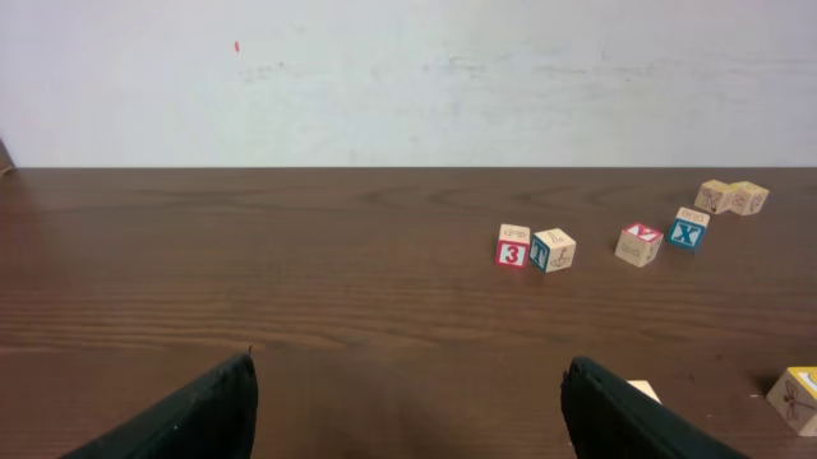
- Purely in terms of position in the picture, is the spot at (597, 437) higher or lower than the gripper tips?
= lower
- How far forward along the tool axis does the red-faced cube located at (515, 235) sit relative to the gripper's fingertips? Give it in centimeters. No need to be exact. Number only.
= 29
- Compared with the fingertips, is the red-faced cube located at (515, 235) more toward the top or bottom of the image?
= top
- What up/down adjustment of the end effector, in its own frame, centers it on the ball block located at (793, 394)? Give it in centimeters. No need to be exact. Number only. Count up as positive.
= -14
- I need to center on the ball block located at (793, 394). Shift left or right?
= right
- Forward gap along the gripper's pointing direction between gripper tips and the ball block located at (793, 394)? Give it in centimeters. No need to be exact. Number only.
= 12
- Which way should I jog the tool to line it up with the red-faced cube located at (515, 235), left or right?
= right
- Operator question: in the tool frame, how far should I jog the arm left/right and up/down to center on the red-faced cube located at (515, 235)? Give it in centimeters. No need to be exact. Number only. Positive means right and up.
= (10, -11)
